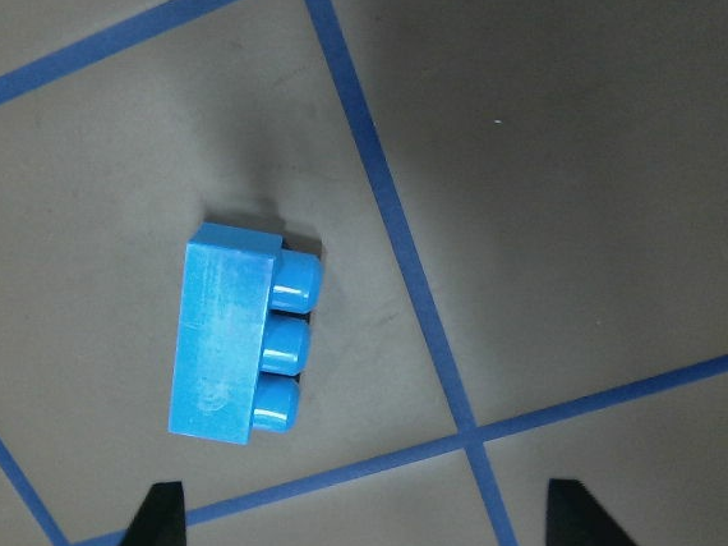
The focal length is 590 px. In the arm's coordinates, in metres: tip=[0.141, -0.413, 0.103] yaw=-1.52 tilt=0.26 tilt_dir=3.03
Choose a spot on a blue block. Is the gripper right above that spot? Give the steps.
Blue block: at (240, 356)
Where the gripper would land: (360, 319)
Offset right in the picture ≈ -0.047 m
Offset up in the picture ≈ 0.000 m
Picture right, in the arm's axes = (cos(yaw), sin(yaw)) = (cos(-1.52), sin(-1.52)) = (0.051, -0.999)
Picture up, in the arm's axes = (-sin(yaw), cos(yaw)) = (0.999, 0.051)
Move = offset right × picture right + offset up × picture up = -0.047 × (0.051, -0.999) + 0.000 × (0.999, 0.051) = (-0.002, 0.047) m
Goal = tip + move = (0.141, -0.413) + (-0.002, 0.047) = (0.139, -0.366) m
Length of the move = √((-0.002)² + 0.047²) = 0.047 m
Lined up (within 0.02 m)? 0.047 ≥ 0.02, so no
